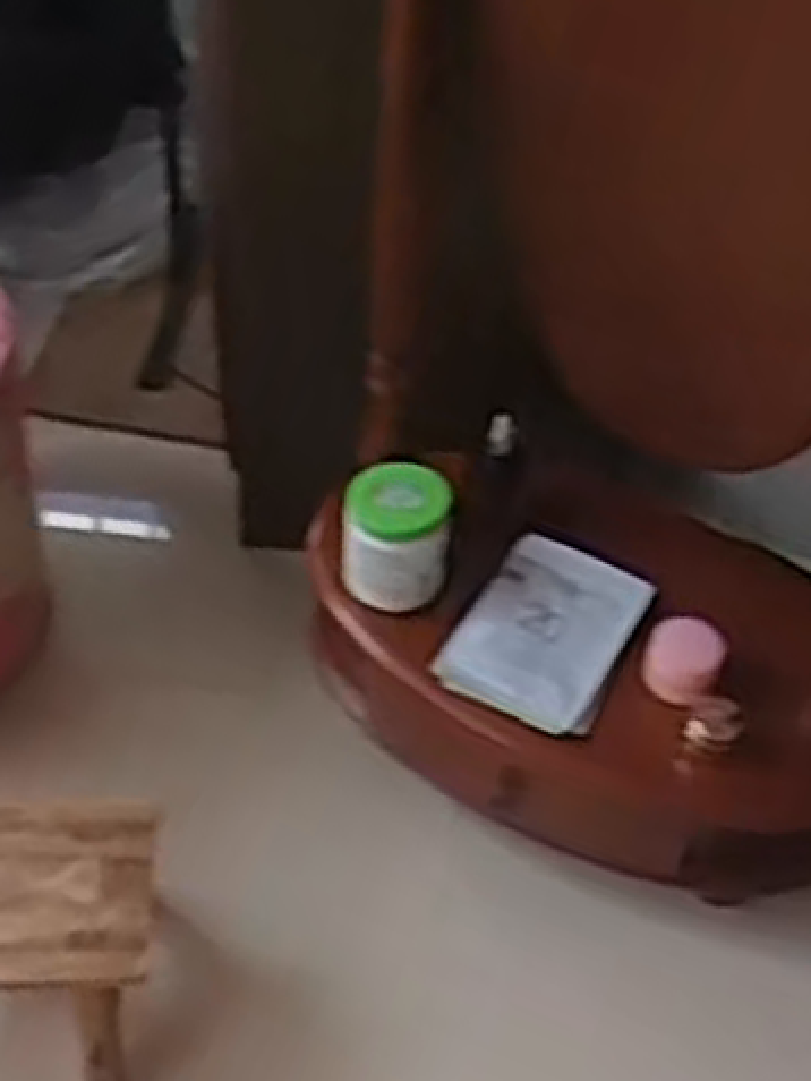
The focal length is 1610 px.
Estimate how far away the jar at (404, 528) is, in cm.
154.6
